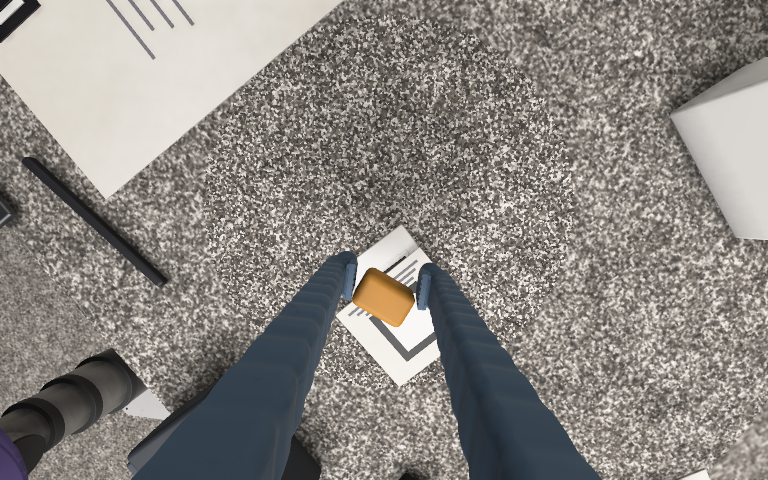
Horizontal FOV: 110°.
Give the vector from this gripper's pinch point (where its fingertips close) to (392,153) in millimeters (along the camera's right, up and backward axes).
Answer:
(9, 168, -87)

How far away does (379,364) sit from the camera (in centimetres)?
40.8

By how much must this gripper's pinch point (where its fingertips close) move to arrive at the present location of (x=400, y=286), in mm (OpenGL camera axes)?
(14, -5, 15)

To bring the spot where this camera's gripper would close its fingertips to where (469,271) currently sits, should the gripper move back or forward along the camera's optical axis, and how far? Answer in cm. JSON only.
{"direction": "forward", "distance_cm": 10.2}

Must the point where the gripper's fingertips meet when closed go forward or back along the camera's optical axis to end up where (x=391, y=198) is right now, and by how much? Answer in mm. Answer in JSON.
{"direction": "forward", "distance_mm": 93}

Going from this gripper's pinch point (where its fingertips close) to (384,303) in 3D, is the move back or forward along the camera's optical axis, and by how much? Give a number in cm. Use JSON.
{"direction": "back", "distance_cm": 2.6}

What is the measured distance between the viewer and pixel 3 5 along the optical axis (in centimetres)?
36.6

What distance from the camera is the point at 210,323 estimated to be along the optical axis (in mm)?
414

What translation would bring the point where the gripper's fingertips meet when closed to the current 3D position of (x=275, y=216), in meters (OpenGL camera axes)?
(-0.163, 0.078, -0.098)

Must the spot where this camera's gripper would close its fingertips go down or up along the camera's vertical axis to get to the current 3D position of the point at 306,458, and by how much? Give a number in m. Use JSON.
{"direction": "down", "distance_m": 0.294}

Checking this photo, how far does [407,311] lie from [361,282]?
0.056m

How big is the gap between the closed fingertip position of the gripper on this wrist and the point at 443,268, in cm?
13.3

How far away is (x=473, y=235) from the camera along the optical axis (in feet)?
1.301

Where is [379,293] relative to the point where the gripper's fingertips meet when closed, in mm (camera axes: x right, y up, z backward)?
(-8, -11, 27)

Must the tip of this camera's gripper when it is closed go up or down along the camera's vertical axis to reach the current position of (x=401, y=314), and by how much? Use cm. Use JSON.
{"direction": "down", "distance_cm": 3.2}

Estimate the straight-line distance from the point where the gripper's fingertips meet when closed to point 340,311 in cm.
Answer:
13.3

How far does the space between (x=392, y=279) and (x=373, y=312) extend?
0.042 meters

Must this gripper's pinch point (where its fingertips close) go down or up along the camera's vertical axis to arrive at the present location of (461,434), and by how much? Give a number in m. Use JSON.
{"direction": "down", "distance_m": 0.031}

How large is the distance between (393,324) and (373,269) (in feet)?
0.199

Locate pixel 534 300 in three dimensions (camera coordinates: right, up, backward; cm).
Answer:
(22.6, -9.1, -40.5)
